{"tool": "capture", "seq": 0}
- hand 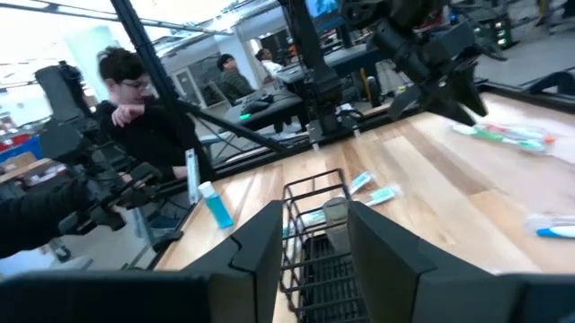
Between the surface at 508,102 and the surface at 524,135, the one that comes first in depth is the surface at 524,135.
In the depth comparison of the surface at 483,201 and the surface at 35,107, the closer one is the surface at 483,201.
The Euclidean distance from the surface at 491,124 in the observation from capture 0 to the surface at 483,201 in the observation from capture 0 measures 9.5 inches.
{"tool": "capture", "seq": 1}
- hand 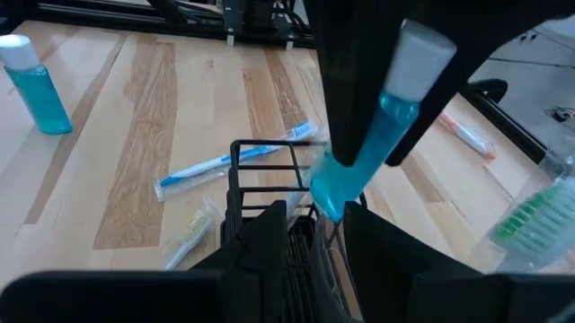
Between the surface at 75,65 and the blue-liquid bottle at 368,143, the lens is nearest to the blue-liquid bottle at 368,143.
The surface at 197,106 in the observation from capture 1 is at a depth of 14.4 inches.
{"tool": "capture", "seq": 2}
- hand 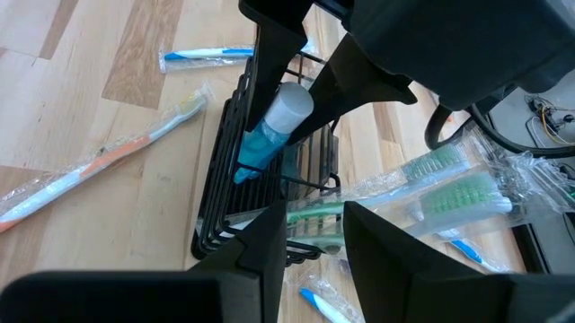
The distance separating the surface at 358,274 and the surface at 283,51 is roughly 3.8 inches.
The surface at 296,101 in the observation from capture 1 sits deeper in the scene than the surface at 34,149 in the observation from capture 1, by 5.6 inches.
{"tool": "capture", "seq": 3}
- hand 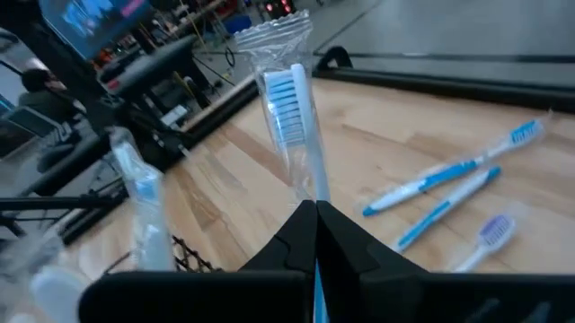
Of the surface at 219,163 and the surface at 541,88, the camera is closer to the surface at 541,88.
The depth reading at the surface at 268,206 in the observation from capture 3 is 15.5 inches.
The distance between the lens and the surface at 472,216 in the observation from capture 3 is 10.0 inches.
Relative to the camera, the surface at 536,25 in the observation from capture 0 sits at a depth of 167.6 inches.
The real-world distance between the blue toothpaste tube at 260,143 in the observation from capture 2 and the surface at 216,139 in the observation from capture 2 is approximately 4.5 inches.
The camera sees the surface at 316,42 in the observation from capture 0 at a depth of 26.3 inches.
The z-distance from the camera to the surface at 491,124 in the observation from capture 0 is 20.6 inches.
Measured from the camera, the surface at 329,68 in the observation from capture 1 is 4.3 inches away.
